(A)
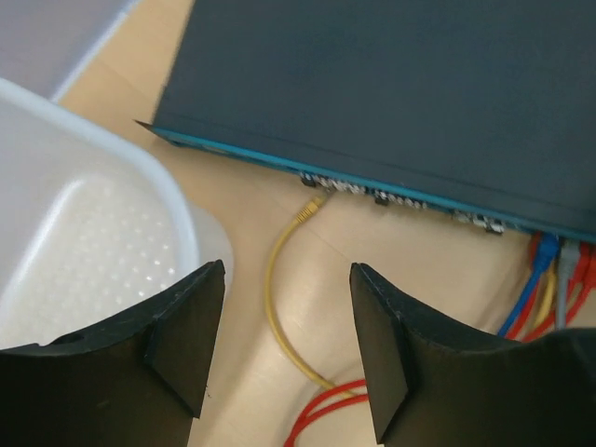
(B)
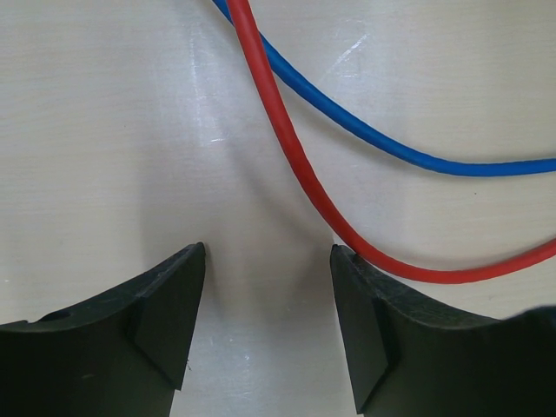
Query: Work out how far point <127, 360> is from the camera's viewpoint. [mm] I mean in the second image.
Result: About 79 millimeters.
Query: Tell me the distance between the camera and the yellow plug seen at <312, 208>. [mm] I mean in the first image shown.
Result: About 342 millimeters.
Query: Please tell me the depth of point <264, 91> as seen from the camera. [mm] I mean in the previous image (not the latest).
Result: About 318 millimeters.
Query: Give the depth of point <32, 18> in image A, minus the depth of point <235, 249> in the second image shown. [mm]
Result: 192 millimeters.
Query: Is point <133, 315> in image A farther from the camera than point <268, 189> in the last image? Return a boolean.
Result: False
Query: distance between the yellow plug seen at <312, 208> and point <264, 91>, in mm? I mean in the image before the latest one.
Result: About 112 millimeters.
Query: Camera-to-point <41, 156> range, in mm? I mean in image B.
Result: About 142 millimeters.
